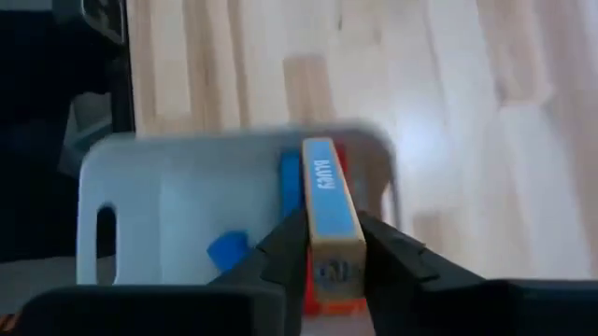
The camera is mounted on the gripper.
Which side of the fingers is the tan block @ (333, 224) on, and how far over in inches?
Left: 0.1 in.
